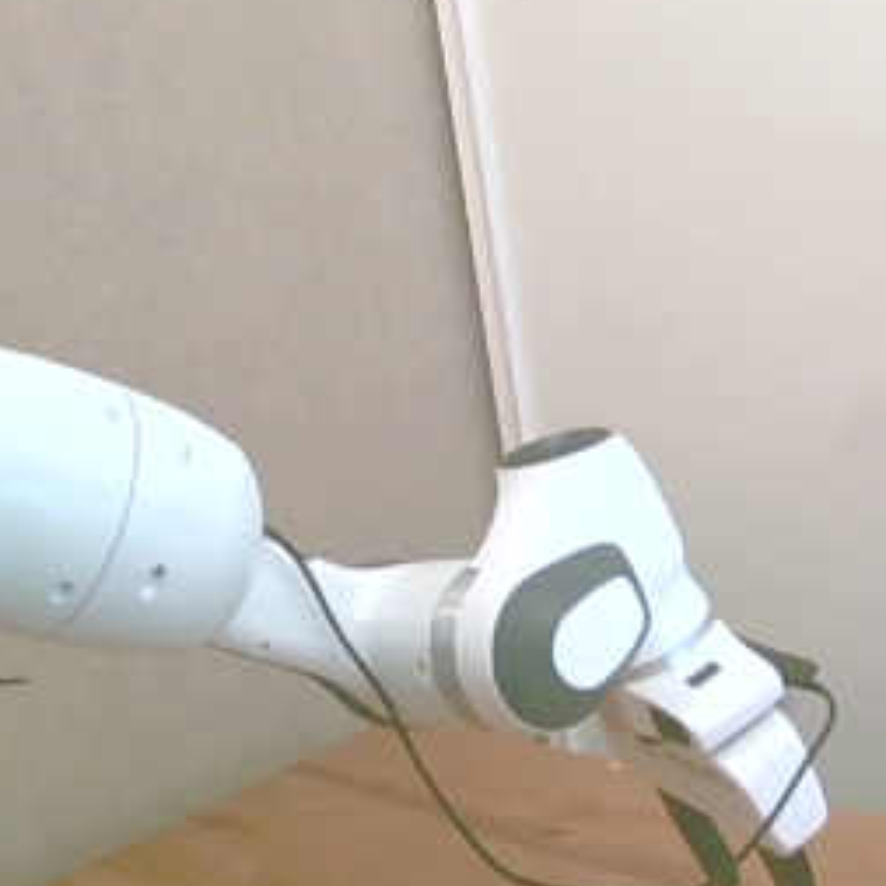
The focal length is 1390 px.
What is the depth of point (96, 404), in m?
0.540
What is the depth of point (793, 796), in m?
0.773
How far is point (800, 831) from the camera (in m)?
0.778
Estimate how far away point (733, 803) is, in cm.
80.6
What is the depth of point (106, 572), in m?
0.538
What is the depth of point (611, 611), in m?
0.726
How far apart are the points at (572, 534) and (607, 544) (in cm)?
2.0
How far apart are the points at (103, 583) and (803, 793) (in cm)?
40.5
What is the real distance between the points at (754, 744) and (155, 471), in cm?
36.8
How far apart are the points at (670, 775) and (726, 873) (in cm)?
10.5
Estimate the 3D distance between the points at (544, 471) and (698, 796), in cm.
23.5
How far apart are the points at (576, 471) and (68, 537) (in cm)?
29.6
